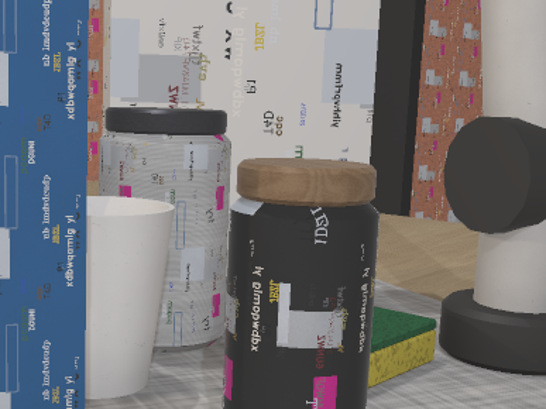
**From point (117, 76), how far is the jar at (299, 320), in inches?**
13.5 in

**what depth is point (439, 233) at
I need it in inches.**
44.2 in

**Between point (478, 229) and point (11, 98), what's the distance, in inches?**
12.8 in

